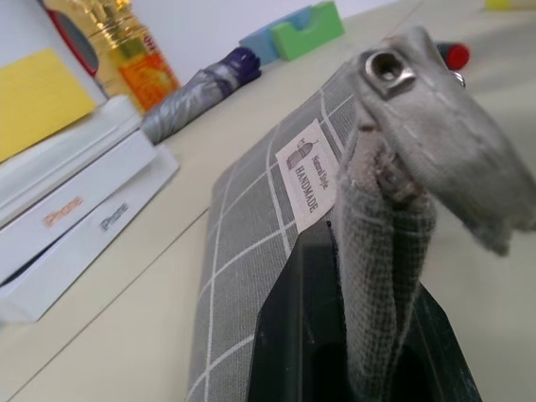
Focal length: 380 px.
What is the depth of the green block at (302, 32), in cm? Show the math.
Physical span ~ 10.9 cm
Edges: (276, 46), (338, 15)
Span in pixels = sqrt((338 - 276)**2 + (46 - 15)**2) = 69 px
Depth = focal length * physical span / span in pixels = 380 * 10.9 / 69 = 60.0 cm
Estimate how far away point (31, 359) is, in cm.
21.0
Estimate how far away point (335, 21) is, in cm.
59.1
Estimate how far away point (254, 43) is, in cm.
61.9
